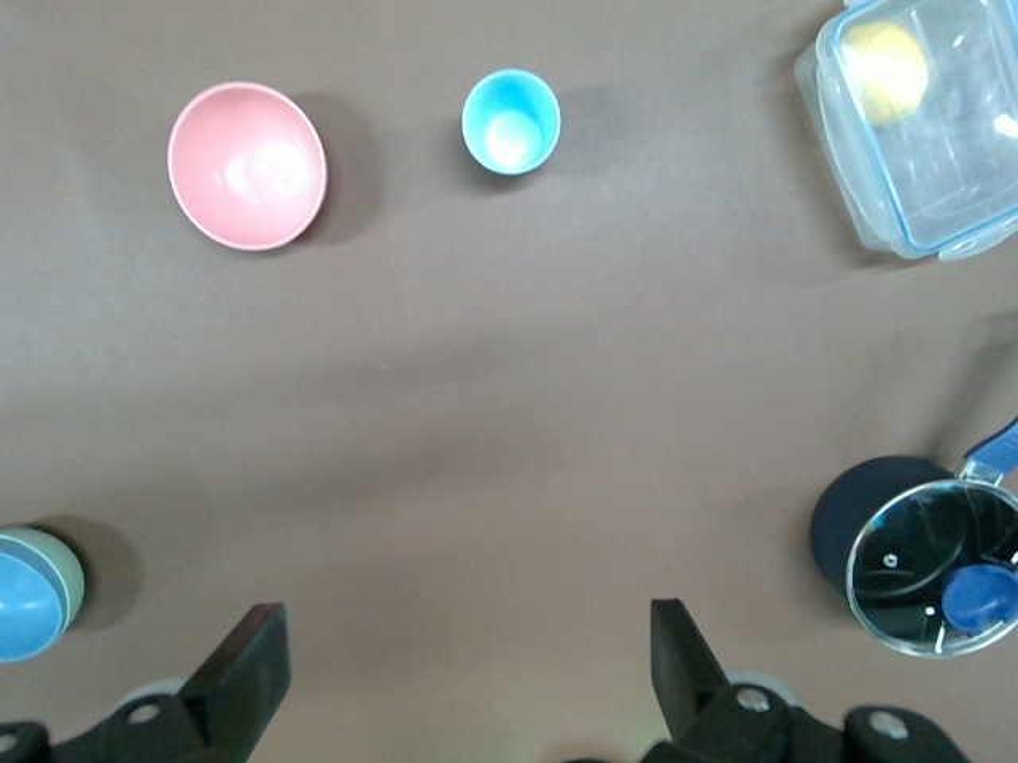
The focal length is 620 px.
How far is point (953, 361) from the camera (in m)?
0.579
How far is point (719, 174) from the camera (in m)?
0.549
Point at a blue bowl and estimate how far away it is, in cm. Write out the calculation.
Pixel: (511, 110)
Endpoints: (511, 70), (511, 174)
Size in pixels = 174 − 70 = 104 px
True size ≈ 8.3 cm
Depth = focal length × true size ÷ size in pixels = 620 × 8.3 ÷ 104 = 49.5 cm
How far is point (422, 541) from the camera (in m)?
0.639
